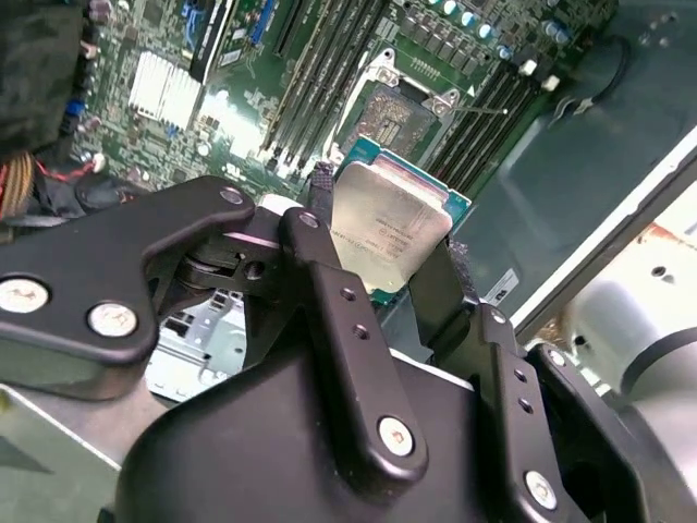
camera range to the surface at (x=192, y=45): 30.1 cm.
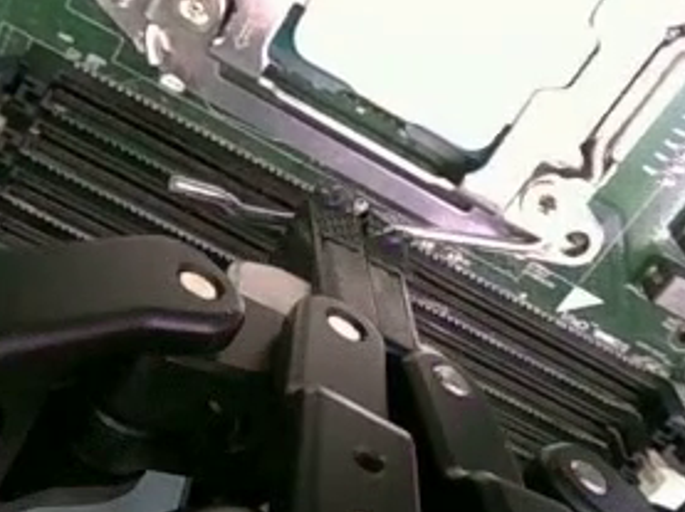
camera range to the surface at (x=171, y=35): 16.5 cm.
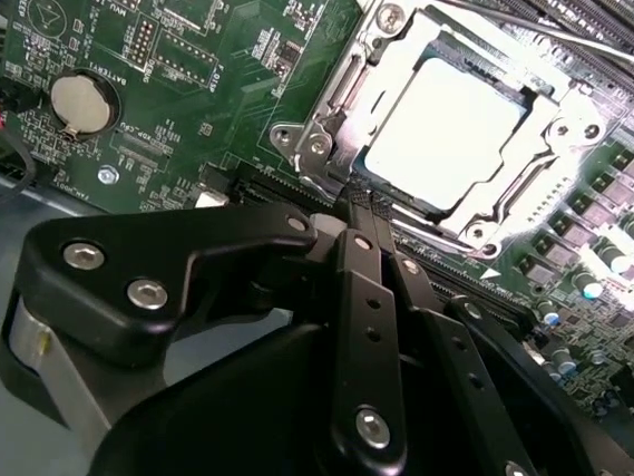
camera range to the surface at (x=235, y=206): 10.7 cm.
